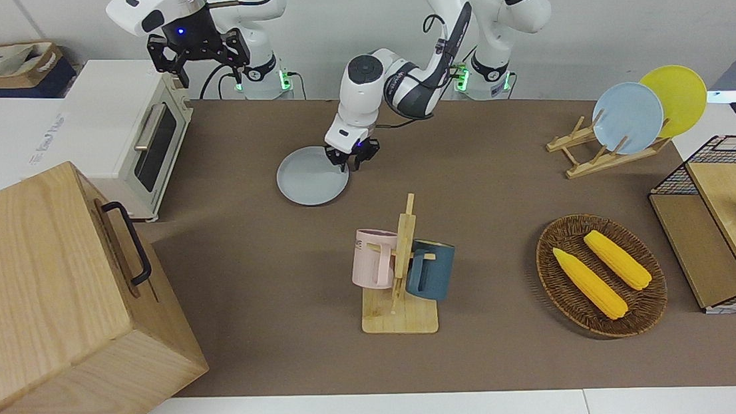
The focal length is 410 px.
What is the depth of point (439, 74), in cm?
83.6
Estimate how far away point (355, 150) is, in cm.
96.0
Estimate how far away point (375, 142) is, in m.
1.03
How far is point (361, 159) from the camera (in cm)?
105.0
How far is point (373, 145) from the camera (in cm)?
102.5
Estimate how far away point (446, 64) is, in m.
0.84
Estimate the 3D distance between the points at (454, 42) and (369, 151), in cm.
34.7
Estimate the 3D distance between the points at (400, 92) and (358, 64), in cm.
10.8
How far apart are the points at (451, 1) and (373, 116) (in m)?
0.28
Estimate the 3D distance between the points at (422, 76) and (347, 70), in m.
0.16
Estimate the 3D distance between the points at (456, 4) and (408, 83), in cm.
18.0
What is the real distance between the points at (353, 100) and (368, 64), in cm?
7.7
